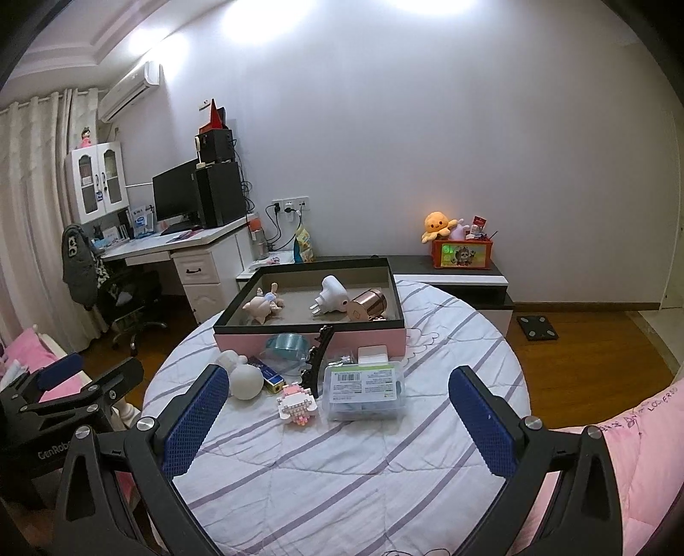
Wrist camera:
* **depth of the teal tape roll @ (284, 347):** 0.33 metres
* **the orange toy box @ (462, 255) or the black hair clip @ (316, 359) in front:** the black hair clip
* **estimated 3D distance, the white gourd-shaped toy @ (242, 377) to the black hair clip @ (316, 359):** 0.10 metres
